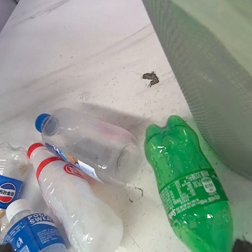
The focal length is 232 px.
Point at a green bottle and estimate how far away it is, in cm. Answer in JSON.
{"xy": [190, 194], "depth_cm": 20.9}
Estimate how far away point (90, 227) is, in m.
0.234
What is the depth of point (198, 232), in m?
0.201
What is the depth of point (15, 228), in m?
0.272
